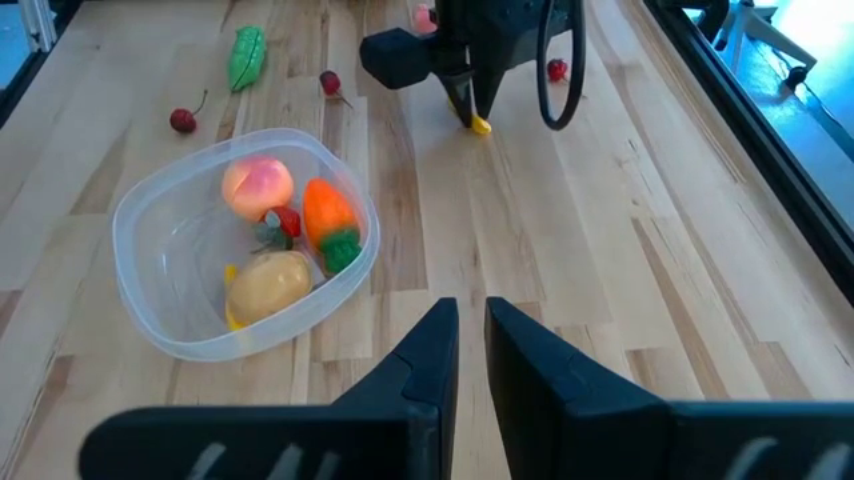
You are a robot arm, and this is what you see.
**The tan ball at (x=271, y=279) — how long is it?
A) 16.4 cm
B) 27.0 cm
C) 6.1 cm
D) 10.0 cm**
C

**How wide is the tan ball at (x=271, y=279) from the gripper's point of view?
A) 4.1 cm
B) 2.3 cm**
A

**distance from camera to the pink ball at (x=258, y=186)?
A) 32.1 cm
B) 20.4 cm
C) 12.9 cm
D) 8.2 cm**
A

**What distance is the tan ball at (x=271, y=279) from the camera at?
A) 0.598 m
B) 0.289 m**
B

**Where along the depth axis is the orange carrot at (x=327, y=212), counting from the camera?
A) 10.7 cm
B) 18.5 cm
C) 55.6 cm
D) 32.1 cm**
D

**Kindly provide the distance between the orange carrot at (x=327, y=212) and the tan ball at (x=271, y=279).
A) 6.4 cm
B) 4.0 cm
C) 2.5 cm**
A

